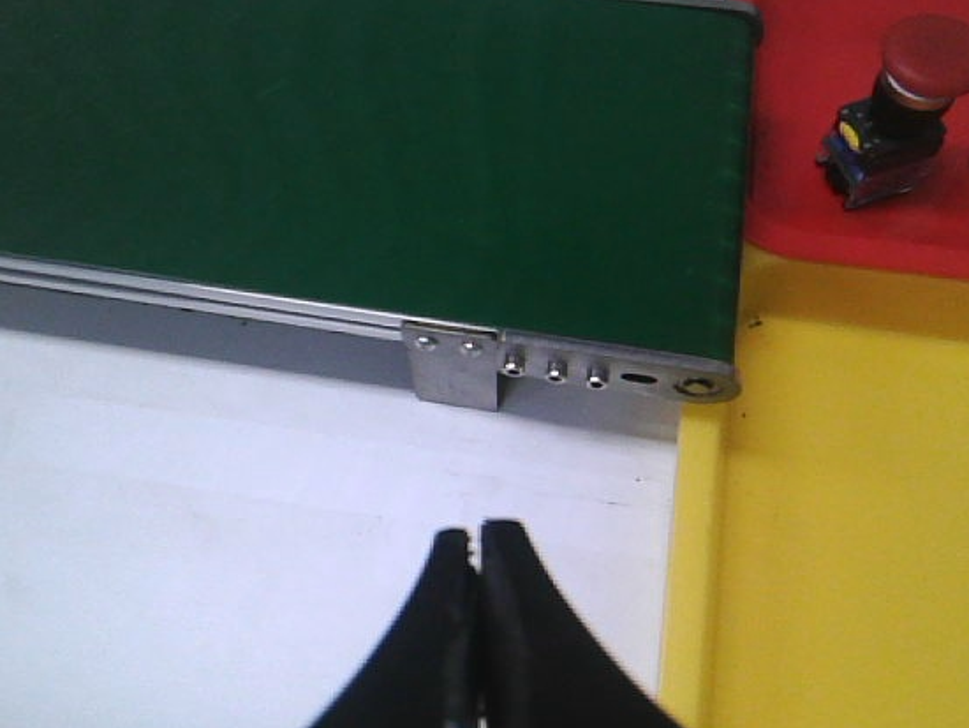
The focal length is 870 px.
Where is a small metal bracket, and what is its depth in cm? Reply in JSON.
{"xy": [455, 360], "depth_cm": 30.5}
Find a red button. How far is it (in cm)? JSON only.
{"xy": [938, 55], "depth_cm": 31.2}
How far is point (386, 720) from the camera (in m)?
0.071
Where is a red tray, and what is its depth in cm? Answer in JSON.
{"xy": [827, 6], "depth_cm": 42.4}
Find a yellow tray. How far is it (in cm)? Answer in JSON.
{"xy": [855, 628], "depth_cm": 30.8}
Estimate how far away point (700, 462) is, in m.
0.306
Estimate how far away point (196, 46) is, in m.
0.337
